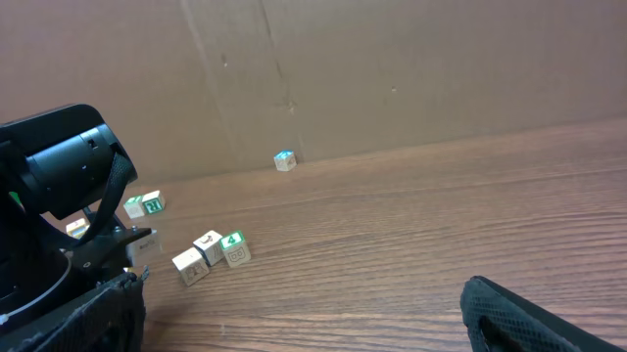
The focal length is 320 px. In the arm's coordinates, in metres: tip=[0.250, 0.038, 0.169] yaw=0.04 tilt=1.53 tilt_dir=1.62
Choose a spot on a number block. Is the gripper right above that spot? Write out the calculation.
Number block: pixel (233, 244)
Where the gripper would land: below the image
Error right in the image ~ -0.137 m
Error up in the image ~ 0.243 m
Image right, in the arm's axes = (cos(yaw), sin(yaw)) = (cos(0.04), sin(0.04)) = (0.999, 0.040)
Image up, in the arm's axes = (-sin(yaw), cos(yaw)) = (-0.040, 0.999)
Move = error right * image right + error up * image up = -0.137 * (0.999, 0.040) + 0.243 * (-0.040, 0.999) = (-0.147, 0.237) m
New position = tip + move = (0.250, 0.038) + (-0.147, 0.237) = (0.103, 0.275) m
Distance to move = sqrt((-0.147)**2 + 0.237**2) = 0.279 m
Lined up (within 0.02 m)? 0.279 >= 0.02, so no
